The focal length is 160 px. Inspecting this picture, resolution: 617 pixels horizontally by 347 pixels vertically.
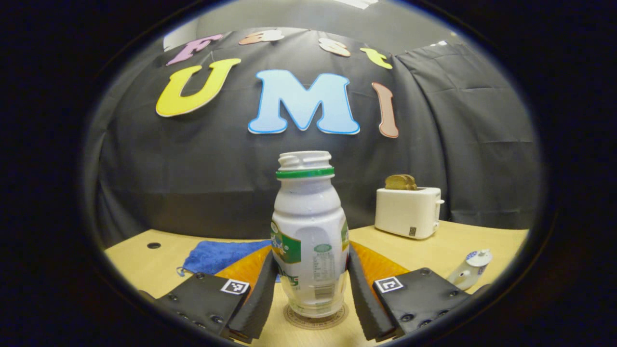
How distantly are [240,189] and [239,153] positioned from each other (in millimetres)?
123

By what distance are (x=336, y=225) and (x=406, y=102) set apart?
95.0cm

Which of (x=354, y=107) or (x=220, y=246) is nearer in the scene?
(x=220, y=246)

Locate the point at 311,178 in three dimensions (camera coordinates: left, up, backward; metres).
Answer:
(0.000, -0.001, -0.092)

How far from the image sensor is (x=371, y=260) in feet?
0.31

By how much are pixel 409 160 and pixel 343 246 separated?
765mm

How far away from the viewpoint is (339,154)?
0.53m

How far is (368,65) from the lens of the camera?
599 mm

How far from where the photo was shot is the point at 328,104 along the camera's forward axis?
0.52 metres

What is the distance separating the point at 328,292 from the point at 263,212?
1.339 ft

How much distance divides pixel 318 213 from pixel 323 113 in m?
0.51

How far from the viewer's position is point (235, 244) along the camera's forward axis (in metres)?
0.36

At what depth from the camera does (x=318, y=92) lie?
19.81 inches

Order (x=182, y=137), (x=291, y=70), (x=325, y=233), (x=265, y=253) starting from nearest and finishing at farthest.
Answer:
(x=325, y=233)
(x=265, y=253)
(x=182, y=137)
(x=291, y=70)

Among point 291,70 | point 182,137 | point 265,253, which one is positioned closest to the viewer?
point 265,253

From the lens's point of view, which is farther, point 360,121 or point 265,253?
point 360,121

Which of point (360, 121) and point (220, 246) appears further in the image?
point (360, 121)

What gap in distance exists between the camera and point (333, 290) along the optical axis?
9.4cm

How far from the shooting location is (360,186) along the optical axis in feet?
1.86

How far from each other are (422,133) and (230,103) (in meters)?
0.93

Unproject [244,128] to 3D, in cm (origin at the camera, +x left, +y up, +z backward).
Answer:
(21.2, 17.1, -43.5)

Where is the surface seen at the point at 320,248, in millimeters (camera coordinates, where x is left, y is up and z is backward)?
(-5, -50, -85)

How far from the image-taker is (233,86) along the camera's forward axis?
0.41m
